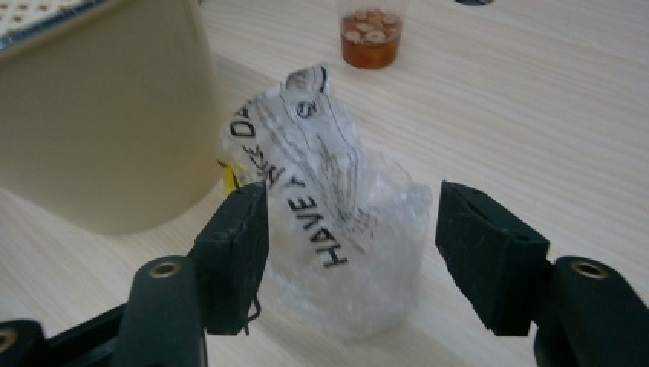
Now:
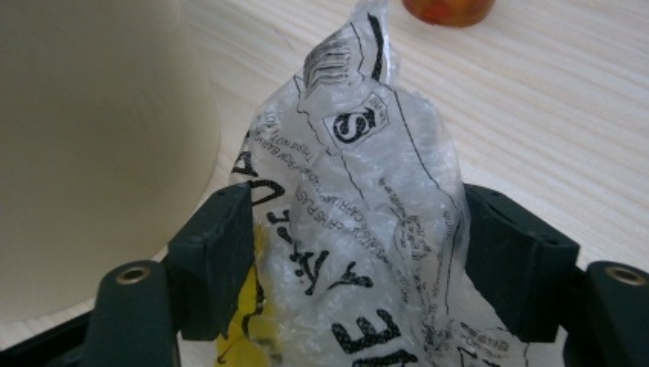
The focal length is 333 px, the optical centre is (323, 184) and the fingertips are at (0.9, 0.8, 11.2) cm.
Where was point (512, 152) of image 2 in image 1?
[401, 136]
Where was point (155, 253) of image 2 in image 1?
[190, 204]
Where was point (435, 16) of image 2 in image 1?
[360, 63]
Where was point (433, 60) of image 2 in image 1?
[358, 88]
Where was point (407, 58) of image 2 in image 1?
[342, 88]
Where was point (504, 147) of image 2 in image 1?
[397, 134]
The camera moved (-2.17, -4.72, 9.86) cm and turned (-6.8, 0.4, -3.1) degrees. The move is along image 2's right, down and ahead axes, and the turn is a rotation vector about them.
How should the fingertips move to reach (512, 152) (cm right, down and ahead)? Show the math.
Match in image 1: (401, 136)
Lens distortion: small
Without the rotation = (401, 136) rotated by (6.8, -0.4, 3.1) degrees = (404, 99)
Parallax in x = 404 - 512 = -108 px
Pixels from centre = 404 - 323 = 81 px
Depth = (focal length · move right - pixels from centre · move ahead) / parallax = (333 · (-2.17) - 81 · 9.86) / (-108) = (-722.61 - 798.66) / (-108) = -1521.27 / (-108) = 14.1 cm
Right of the camera = (x - centre x) · depth / focal length = (512 - 323) · 14.1 / 333 = 8.0 cm
Down from the camera = (y - centre y) · depth / focal length = (152 - 184) · 14.1 / 333 = -1.4 cm
From the fingertips = (right, down, depth) - fingertips = (8.0, -1.4, 14.1) - (0.9, 0.8, 11.2) = (7.1, -2.2, 2.9) cm
Between the fingers? no
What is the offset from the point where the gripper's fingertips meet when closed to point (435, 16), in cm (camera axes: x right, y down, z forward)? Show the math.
Match in image 1: (360, 63)
Lens distortion: small
Without the rotation = (360, 63) rotated by (6.8, -0.4, 3.1) degrees = (367, 18)
Parallax in x = 367 - 435 = -68 px
Pixels from centre = 367 - 323 = 44 px
Depth = (focal length · move right - pixels from centre · move ahead) / parallax = (333 · (-2.17) - 44 · 9.86) / (-68) = (-722.61 - 433.84) / (-68) = -1156.45 / (-68) = 17.0 cm
Right of the camera = (x - centre x) · depth / focal length = (435 - 323) · 17.0 / 333 = 5.7 cm
Down from the camera = (y - centre y) · depth / focal length = (16 - 184) · 17.0 / 333 = -8.6 cm
From the fingertips = (right, down, depth) - fingertips = (5.7, -8.6, 17.0) - (0.9, 0.8, 11.2) = (4.8, -9.4, 5.8) cm
Between the fingers? no
